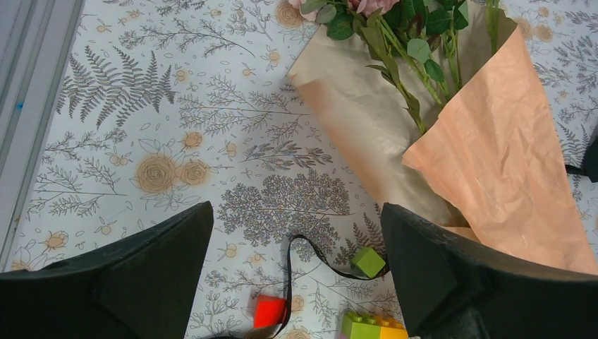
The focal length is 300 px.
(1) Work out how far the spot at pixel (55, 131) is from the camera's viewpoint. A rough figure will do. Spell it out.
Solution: Thirty-three centimetres.
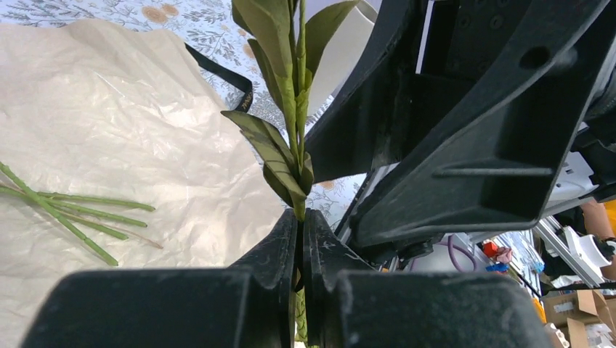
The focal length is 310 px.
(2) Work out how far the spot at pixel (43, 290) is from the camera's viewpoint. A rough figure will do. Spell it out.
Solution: Twenty-seven centimetres.
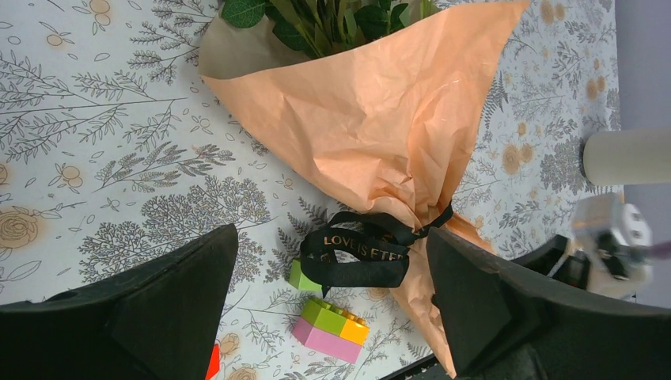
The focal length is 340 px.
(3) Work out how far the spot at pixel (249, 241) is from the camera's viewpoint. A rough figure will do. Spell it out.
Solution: Thirty-two centimetres.
